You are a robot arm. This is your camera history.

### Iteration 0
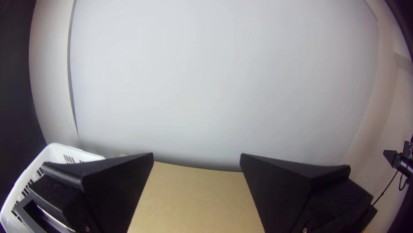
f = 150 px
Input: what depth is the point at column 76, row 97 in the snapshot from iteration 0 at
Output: Somewhere near 56.1 cm.
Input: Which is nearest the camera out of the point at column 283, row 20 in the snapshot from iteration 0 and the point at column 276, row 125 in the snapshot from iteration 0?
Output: I'd say the point at column 283, row 20 in the snapshot from iteration 0.

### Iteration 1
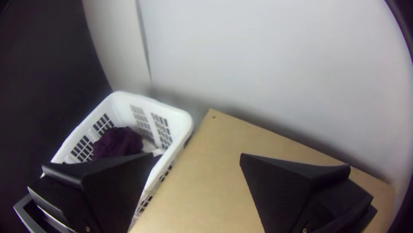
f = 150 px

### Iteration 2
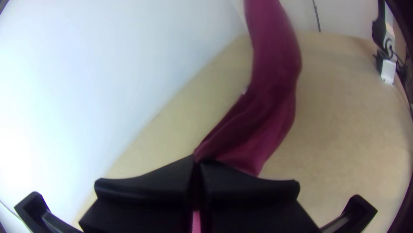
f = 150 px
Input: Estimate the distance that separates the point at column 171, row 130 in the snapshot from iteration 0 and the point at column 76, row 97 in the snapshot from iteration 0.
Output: Just about 51.8 cm.

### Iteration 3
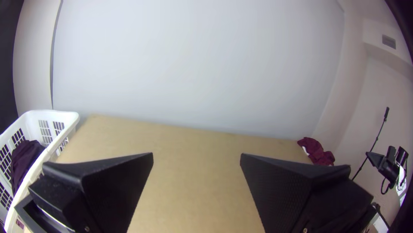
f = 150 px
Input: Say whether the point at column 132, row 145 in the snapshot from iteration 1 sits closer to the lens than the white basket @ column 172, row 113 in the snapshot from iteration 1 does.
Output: no
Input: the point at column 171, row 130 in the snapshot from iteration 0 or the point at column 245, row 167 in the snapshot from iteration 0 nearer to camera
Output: The nearer one is the point at column 245, row 167 in the snapshot from iteration 0.
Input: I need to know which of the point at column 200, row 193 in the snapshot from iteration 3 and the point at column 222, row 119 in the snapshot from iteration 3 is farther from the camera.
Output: My answer is the point at column 222, row 119 in the snapshot from iteration 3.
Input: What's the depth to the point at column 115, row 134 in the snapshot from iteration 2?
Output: Around 52.2 cm.
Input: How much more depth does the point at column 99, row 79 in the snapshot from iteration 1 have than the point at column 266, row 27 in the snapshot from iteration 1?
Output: The gap is 64.7 cm.
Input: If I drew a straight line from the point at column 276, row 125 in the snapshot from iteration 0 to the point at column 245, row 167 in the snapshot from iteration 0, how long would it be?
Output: That's roughly 57.6 cm.
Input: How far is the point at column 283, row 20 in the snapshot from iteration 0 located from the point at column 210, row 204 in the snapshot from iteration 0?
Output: approx 68.6 cm
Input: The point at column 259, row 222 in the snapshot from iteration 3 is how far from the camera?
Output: I'd estimate 26.5 cm.
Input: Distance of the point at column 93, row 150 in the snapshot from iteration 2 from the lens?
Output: 46.9 cm from the camera.
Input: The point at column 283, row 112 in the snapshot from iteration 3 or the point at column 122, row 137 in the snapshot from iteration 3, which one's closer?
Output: It's the point at column 122, row 137 in the snapshot from iteration 3.
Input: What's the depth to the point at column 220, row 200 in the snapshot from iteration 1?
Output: Maybe 28.5 cm.
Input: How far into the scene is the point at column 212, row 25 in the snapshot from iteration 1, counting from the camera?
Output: Maybe 38.4 cm.
